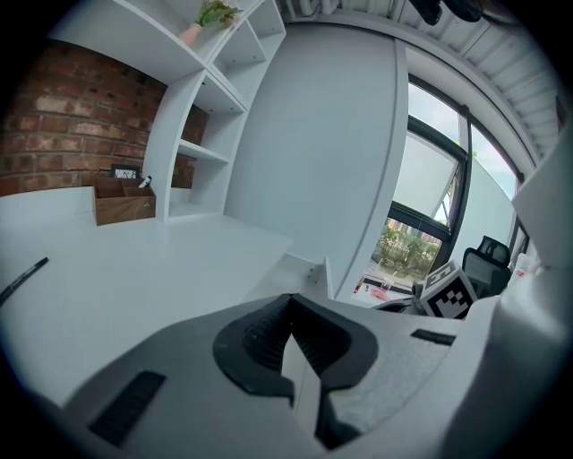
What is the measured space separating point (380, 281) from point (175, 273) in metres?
1.388

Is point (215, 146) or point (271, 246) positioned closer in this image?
point (271, 246)

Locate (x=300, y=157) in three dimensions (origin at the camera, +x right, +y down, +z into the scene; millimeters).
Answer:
(76, -437, 772)

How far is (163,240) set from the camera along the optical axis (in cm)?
26.2

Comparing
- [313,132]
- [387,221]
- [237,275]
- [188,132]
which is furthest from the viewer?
[387,221]

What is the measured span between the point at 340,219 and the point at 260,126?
2.669 feet

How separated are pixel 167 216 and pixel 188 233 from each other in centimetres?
10.7

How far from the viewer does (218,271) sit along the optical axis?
0.248m

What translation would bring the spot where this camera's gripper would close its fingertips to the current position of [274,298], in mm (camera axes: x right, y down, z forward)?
(-18, 1, -13)

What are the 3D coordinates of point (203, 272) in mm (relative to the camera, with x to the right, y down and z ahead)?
(-161, 85, 228)

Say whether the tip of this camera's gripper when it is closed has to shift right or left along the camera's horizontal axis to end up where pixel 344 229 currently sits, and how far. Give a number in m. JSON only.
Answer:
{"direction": "right", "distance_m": 0.338}

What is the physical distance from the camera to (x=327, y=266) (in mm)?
441

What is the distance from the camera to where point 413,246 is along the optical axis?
3.287 feet

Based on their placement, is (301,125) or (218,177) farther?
(301,125)

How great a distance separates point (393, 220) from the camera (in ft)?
3.301

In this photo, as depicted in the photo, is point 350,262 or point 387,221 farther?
point 387,221

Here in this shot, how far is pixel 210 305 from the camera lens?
0.562 ft

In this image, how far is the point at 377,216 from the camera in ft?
2.403

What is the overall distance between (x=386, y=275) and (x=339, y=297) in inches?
22.86

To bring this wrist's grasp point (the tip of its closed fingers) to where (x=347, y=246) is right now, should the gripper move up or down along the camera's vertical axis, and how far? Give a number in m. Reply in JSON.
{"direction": "down", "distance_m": 0.057}

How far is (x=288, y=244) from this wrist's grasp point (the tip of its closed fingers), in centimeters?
40.6

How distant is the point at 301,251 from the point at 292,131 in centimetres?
78.0

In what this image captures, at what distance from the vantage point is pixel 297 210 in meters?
0.835

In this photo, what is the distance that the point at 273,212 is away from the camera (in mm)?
873

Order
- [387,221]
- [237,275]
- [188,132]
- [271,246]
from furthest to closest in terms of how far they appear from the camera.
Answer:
[387,221]
[188,132]
[271,246]
[237,275]

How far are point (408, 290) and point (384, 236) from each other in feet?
1.957

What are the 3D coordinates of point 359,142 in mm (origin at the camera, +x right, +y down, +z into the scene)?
(432, -518, 683)
